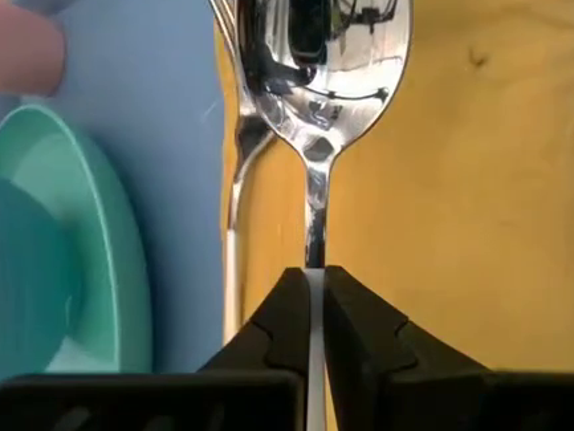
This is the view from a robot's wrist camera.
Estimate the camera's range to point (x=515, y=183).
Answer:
4.4 inches
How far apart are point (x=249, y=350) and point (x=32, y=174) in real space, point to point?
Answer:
12.4 inches
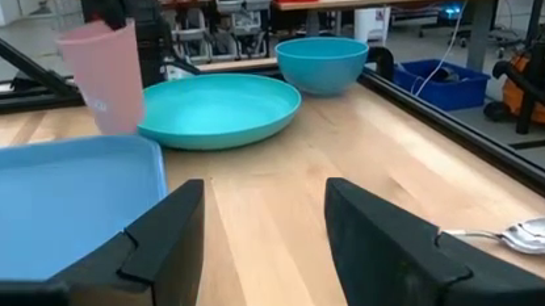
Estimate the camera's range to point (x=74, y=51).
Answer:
15.6 inches
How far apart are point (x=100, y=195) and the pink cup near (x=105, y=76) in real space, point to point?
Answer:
4.9 inches
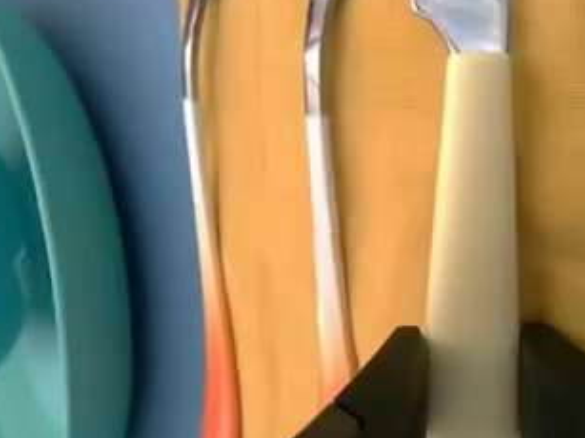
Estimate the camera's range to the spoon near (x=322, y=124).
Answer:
5.2 inches
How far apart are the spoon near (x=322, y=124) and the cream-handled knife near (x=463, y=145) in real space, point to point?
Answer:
1.7 inches
